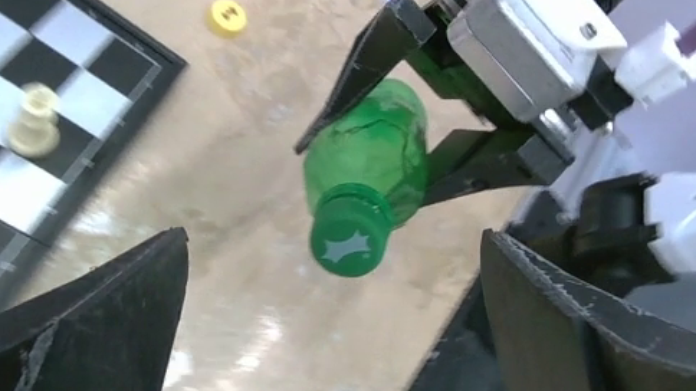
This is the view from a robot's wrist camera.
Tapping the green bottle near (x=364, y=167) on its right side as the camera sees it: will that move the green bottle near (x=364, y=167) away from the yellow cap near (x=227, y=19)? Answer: no
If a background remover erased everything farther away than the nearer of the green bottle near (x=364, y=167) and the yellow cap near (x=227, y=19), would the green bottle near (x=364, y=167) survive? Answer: yes
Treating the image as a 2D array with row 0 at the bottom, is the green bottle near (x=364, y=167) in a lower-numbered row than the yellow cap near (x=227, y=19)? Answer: yes
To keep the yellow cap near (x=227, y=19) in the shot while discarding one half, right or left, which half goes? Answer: right
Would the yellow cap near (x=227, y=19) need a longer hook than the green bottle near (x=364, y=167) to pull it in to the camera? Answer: yes
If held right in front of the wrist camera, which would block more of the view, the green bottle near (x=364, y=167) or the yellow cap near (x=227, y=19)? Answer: the green bottle
